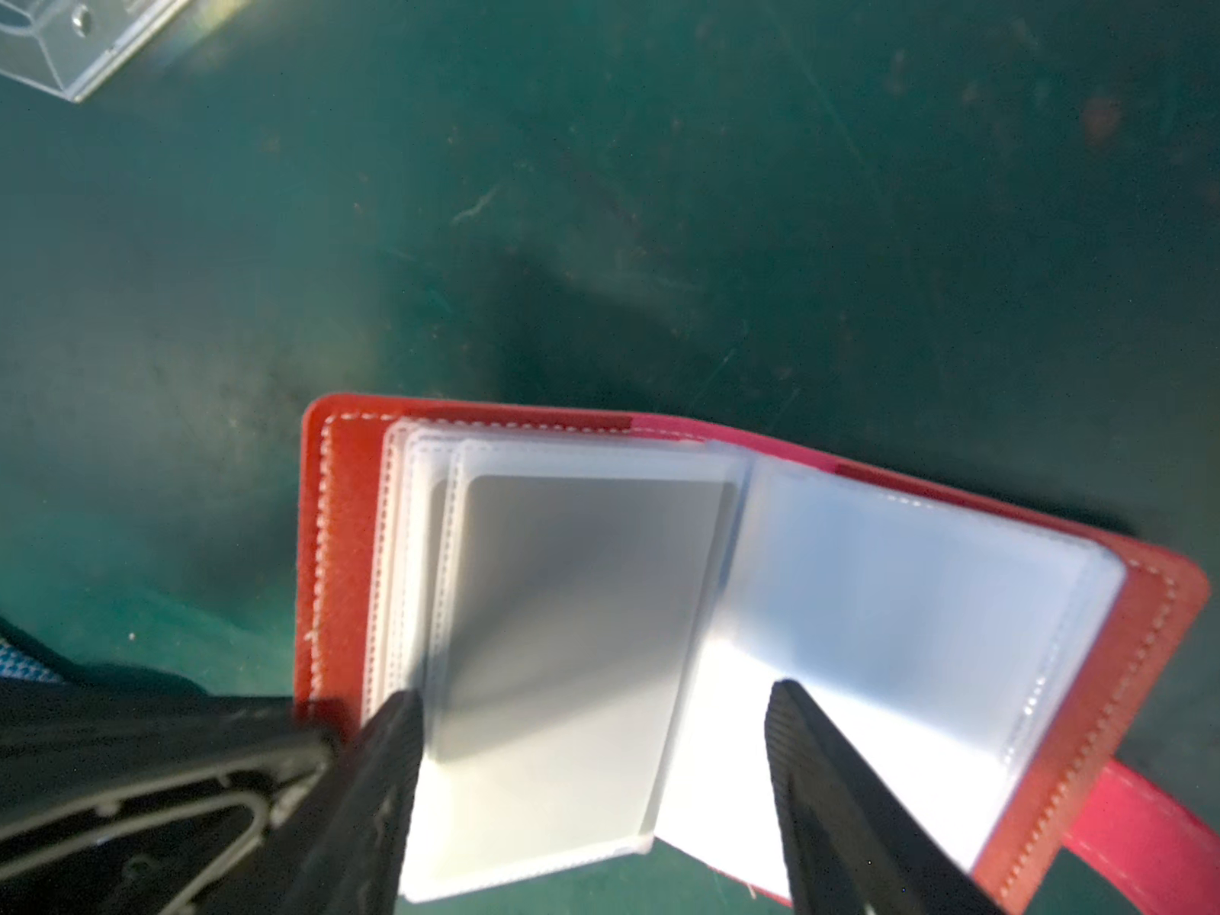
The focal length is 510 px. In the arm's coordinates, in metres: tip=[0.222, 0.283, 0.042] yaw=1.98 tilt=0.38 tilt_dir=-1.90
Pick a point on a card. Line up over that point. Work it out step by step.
Card: pixel (585, 603)
Where the gripper would land: (605, 714)
Gap right in the picture ≈ -0.004 m
Gap up in the picture ≈ 0.023 m
Picture right, in the arm's axes = (cos(yaw), sin(yaw)) = (cos(1.98), sin(1.98)) = (-0.398, 0.917)
Picture up, in the arm's axes = (-sin(yaw), cos(yaw)) = (-0.917, -0.398)
Move = gap right × picture right + gap up × picture up = -0.004 × (-0.398, 0.917) + 0.023 × (-0.917, -0.398) = (-0.019, -0.013) m
New position = tip + move = (0.222, 0.283) + (-0.019, -0.013) = (0.203, 0.270) m
Length of the move = √((-0.019)² + (-0.013)²) = 0.023 m
Lined up to begin with (within 0.02 m)? 0.023 ≥ 0.02, so no
